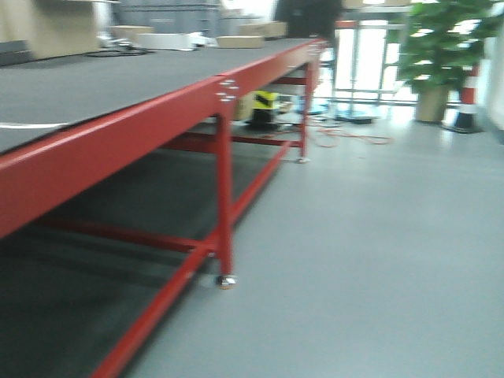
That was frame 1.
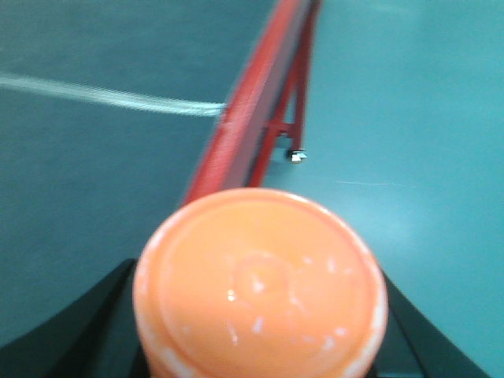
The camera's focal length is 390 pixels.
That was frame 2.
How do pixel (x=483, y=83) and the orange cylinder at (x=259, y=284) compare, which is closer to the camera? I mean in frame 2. orange cylinder at (x=259, y=284)
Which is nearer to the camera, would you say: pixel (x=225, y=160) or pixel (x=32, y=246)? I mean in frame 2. pixel (x=32, y=246)
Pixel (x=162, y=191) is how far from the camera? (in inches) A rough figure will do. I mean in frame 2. 17
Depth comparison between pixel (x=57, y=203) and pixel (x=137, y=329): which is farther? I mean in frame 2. pixel (x=57, y=203)
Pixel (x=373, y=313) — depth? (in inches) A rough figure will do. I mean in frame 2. 3
